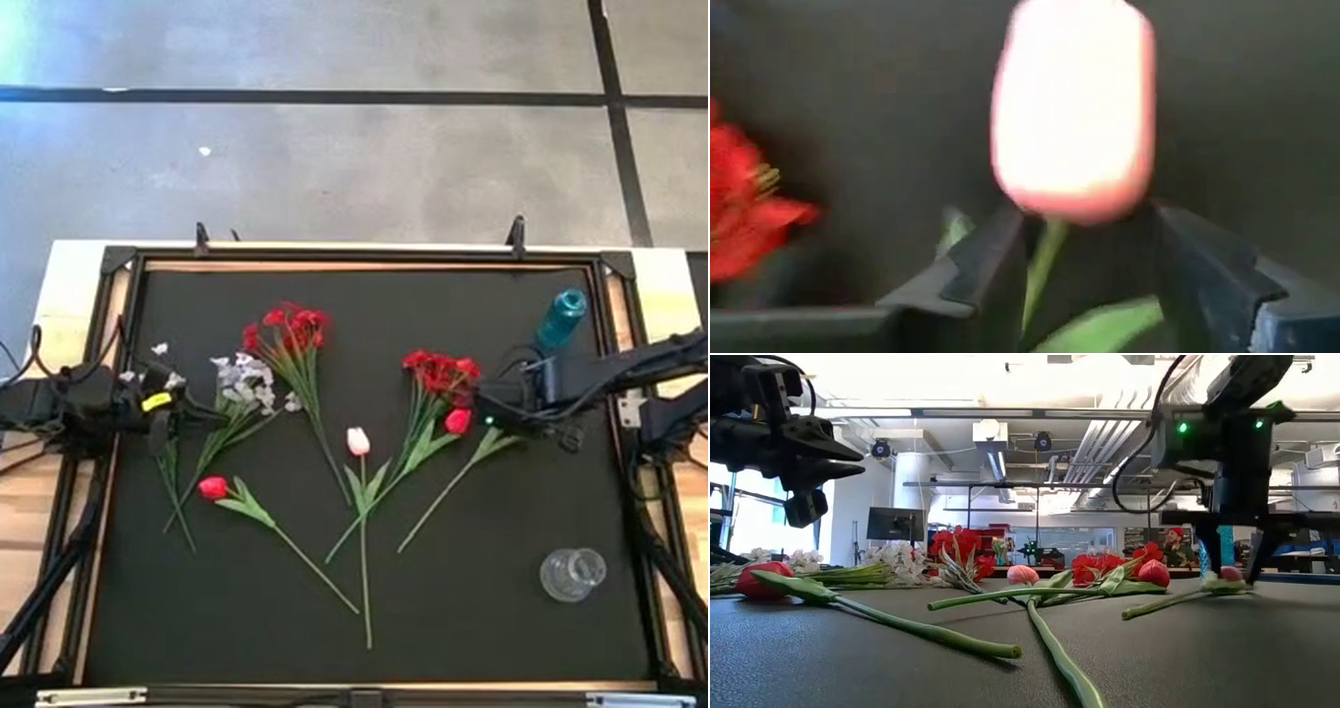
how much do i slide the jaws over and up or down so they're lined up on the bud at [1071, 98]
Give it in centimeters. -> Left 0.7 centimeters, then up 3.3 centimeters.
